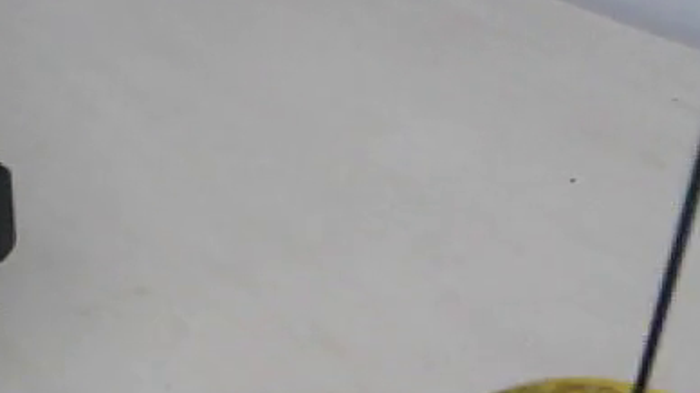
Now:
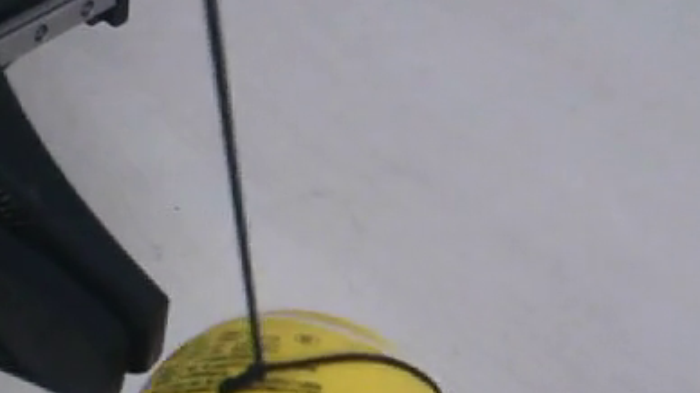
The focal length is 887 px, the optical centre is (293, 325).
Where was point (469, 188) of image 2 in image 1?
[288, 290]
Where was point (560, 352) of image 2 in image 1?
out of view
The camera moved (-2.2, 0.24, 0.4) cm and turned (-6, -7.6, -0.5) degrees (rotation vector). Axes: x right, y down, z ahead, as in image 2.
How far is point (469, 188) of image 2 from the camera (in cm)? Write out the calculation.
In image 1: (288, 290)
Lens distortion: small
With the camera's turn undone = (288, 290) rotated by (6, 7.6, 0.5) degrees = (408, 196)
Parallax in x = 408 - 469 = -61 px
Pixels from centre = 408 - 293 = 115 px
Depth = (focal length * move right - pixels from centre * move ahead) / parallax = (887 * (-2.2) - 115 * 0.4) / (-61) = (-1951.4 - 46) / (-61) = -1997.4 / (-61) = 32.7 cm
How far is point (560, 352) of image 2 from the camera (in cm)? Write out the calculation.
In image 1: out of view, so can't triangulate
Estimated depth ≈ 27.0 cm
